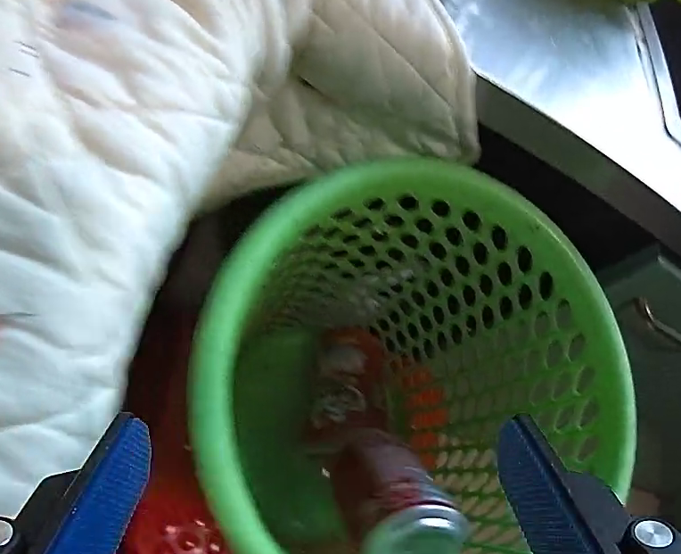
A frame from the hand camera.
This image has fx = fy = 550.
does point (146, 37) sit further than 10 inches away from the lens
[A] No
[B] Yes
A

the camera and point (25, 489) more than 9.7 inches apart?
[A] No
[B] Yes
A

What is the range offset of point (518, 287) behind point (333, 86)?
[A] 1.6 inches
[B] 2.7 inches
B

Estimate the camera's range to point (137, 83).
[A] 14.9 inches
[B] 6.8 inches
[C] 71.0 inches
[D] 32.5 inches
B

